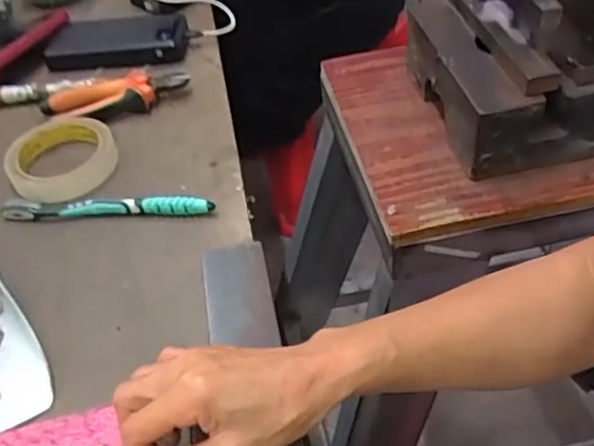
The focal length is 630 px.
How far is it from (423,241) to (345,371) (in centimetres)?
23.5

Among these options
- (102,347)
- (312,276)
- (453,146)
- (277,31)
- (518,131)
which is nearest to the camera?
(102,347)

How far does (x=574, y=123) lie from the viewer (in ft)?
1.864

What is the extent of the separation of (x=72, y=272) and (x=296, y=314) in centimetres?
64.5

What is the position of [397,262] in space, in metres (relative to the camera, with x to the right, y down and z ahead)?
(0.094, 0.037, 0.583)

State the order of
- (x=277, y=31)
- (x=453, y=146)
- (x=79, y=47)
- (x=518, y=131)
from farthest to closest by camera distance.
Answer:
1. (x=277, y=31)
2. (x=79, y=47)
3. (x=453, y=146)
4. (x=518, y=131)

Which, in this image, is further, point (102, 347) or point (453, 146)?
point (453, 146)

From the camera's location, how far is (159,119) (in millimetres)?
647

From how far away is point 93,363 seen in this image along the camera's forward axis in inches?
17.84

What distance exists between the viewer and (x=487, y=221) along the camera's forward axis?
56.7cm

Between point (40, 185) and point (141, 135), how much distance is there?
0.109 metres

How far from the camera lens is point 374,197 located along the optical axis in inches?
23.26

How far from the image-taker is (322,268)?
0.959 metres

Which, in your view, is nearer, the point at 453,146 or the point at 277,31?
the point at 453,146

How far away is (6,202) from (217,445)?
0.331 meters

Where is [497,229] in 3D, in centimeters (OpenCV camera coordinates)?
(18.7, 0.6, 57.7)

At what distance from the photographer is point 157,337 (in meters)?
0.462

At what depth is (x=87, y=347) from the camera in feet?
1.519

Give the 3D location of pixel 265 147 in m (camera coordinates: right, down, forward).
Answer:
(-0.065, -0.153, 1.289)

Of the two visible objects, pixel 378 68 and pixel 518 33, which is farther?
pixel 378 68

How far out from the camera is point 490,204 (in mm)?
565

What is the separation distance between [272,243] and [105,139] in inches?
34.22

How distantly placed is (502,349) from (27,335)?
326 mm
